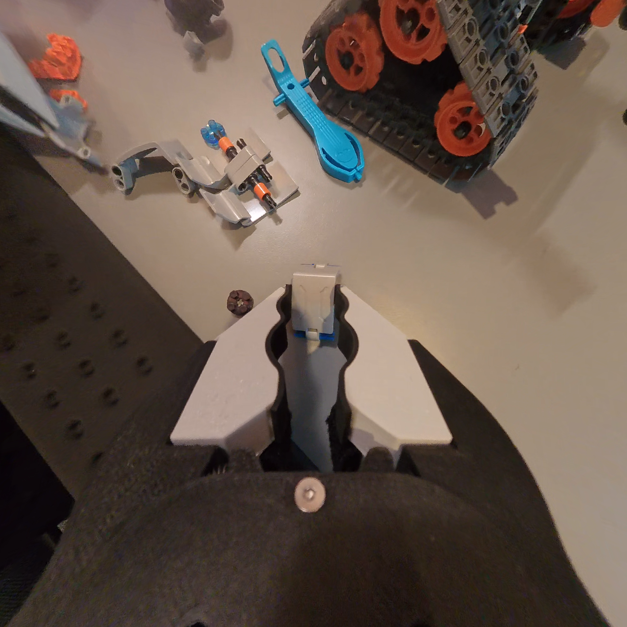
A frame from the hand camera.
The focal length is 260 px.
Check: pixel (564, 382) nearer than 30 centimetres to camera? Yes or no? yes
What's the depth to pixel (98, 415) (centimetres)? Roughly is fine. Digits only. 14
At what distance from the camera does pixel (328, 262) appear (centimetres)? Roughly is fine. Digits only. 17
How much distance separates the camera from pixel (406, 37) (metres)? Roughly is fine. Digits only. 0.13
